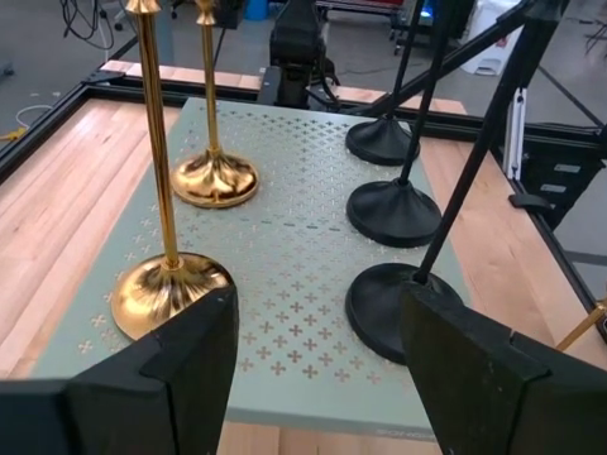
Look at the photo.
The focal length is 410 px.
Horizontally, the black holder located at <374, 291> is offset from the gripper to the right.
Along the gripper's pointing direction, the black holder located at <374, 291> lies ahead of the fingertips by 11.6 centimeters.
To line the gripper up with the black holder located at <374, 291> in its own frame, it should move 4.2 centimeters to the right and 5.9 centimeters down.
